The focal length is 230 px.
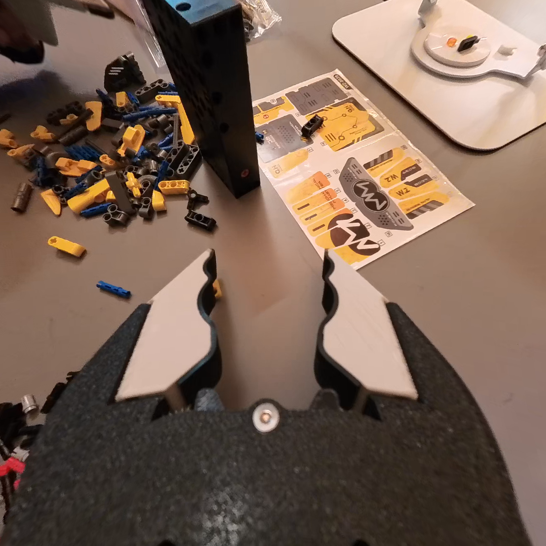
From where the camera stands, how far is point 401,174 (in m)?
0.191

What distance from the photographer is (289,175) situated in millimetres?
193

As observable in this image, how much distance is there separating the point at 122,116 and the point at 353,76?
23.0 centimetres

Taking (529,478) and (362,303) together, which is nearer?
(362,303)

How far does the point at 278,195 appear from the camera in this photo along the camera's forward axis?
0.186 meters

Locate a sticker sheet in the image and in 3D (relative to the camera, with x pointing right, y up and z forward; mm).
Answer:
[354, 177], at (68, 80, 191)

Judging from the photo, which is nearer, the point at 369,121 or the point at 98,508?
the point at 98,508

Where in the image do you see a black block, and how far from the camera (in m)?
[212,97], 0.113 m

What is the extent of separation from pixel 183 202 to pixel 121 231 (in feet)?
0.172

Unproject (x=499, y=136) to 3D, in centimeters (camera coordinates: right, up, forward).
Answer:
(19.6, 11.8, 19.8)

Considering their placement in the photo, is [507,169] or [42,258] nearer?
[42,258]

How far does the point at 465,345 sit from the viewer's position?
0.145m

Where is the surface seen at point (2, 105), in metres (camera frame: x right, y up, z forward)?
(-0.268, 0.166, 0.227)

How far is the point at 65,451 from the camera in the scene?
50mm

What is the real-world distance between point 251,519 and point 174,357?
0.044 m

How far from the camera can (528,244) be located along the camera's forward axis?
0.167 metres

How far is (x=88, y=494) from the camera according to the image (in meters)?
0.041

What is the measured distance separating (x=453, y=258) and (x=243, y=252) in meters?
0.152

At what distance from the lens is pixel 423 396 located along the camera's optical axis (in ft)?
0.199
